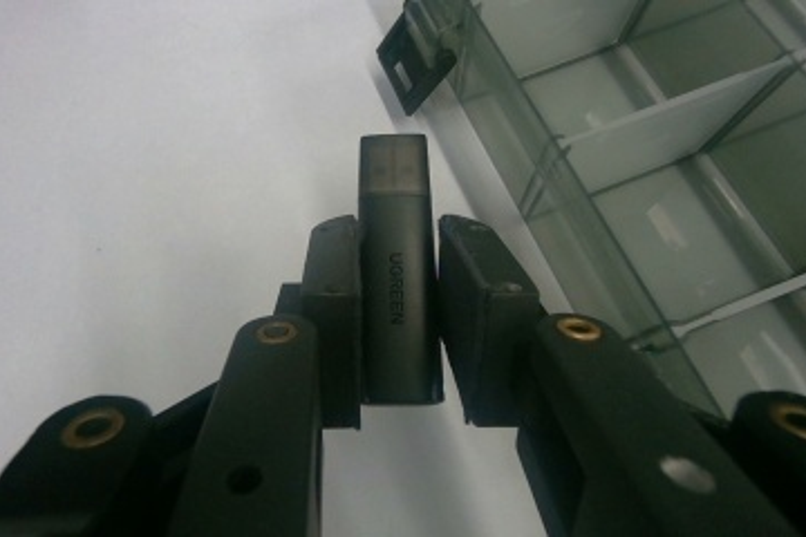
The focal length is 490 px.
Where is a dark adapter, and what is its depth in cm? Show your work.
Location: (399, 327)
Endpoints: (396, 135), (403, 403)
Size in pixels = √((403 - 396)² + (403 - 135)²) = 268 px
Real size ≈ 5.6 cm
Distance = focal length · real size / size in pixels = 490 · 5.6 / 268 = 10.2 cm
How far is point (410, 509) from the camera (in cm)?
12.8
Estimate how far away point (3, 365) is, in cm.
15.0
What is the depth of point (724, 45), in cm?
13.2
